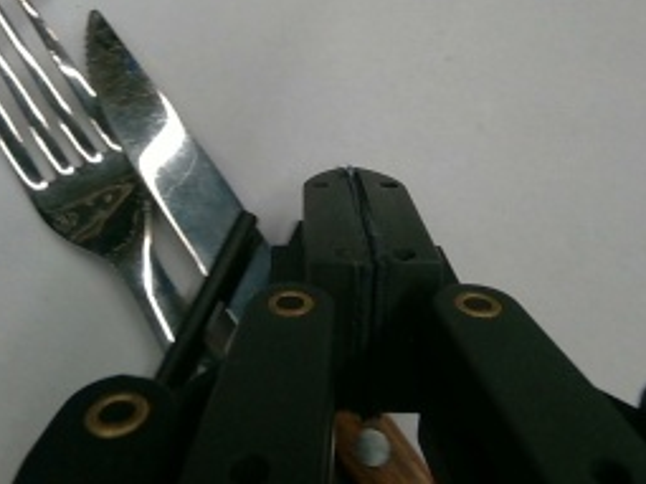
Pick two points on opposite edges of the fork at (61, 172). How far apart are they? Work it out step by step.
True span ≈ 2.2 cm
Opposite edges: (27, 191), (118, 143)
Apparent span = √((118 - 27)² + (191 - 143)²) = 103 px
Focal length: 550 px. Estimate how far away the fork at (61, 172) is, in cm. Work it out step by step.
Distance from the camera = focal length · true span / apparent span = 550 · 2.2 / 103 = 11.7 cm
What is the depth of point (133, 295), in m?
0.110
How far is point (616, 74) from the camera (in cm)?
15.0
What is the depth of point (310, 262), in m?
0.078
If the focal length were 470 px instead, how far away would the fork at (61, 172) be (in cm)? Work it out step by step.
Distance from the camera = focal length · true span / apparent span = 470 · 2.2 / 103 = 10.0 cm
